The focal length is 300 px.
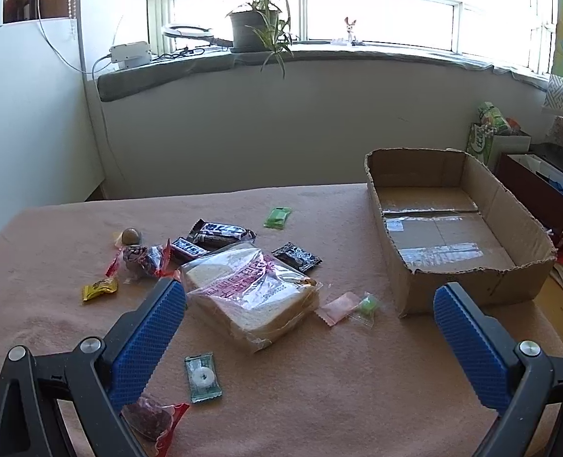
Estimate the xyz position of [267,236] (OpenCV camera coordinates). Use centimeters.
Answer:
(-1.7, 1.0, 36.9)

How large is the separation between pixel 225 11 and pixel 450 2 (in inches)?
48.41

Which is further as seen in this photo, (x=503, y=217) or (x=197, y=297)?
(x=503, y=217)

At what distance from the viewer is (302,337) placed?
9.75 inches

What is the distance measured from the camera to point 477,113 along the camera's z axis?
0.760m

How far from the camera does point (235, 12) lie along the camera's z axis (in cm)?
63.8

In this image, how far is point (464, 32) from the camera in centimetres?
120.6

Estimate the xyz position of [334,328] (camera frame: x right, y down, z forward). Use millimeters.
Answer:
(45, 89, 253)

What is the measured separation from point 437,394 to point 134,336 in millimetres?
218

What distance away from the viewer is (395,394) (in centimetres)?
19.4

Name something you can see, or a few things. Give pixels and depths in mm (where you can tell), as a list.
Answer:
- cardboard box (452,275)
- table (354,426): 177 mm
- bread bag (251,294): 243 mm

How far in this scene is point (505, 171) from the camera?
27.71 inches

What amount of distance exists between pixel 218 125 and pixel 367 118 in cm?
41.2

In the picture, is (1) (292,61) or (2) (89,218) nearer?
(2) (89,218)

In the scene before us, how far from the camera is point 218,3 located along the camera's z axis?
1.172 metres

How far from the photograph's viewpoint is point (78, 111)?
678mm

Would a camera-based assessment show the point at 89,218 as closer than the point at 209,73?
Yes

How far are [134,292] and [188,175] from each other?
0.600 m
